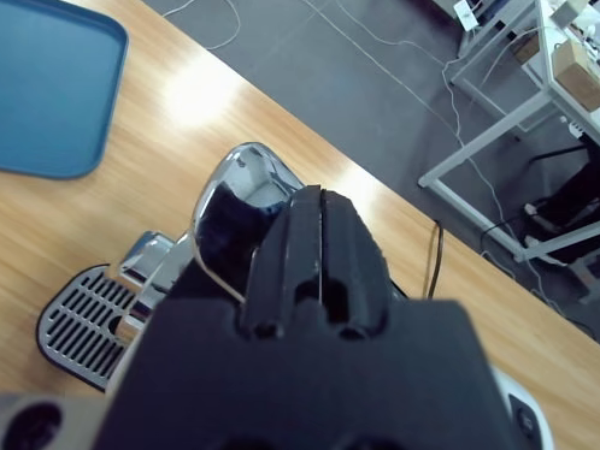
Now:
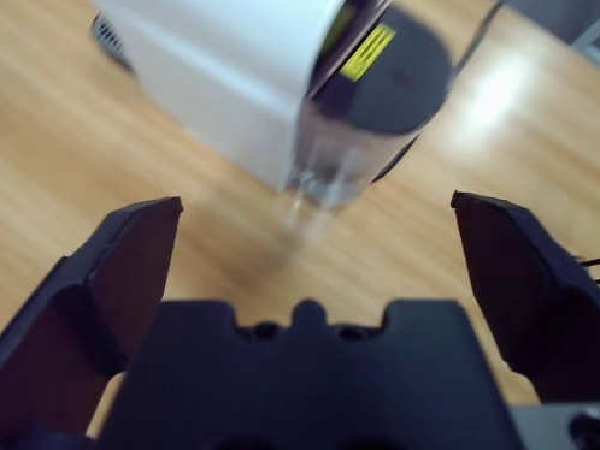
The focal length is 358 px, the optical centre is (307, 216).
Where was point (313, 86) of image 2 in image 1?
out of view
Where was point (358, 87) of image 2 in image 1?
out of view
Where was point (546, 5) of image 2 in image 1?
[400, 141]
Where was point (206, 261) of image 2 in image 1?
out of view
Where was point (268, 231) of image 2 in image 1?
out of view
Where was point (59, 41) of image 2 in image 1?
out of view
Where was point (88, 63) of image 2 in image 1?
[16, 375]
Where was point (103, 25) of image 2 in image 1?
[48, 326]
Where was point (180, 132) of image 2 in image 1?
out of view
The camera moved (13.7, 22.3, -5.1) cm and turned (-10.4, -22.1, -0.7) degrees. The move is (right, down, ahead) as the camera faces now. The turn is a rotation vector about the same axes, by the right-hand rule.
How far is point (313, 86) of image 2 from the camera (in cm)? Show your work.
Same point in image 1: out of view, so can't triangulate
Depth ≈ 21.5 cm
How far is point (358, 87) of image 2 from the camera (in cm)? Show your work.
Same point in image 1: out of view, so can't triangulate
Depth ≈ 21.8 cm
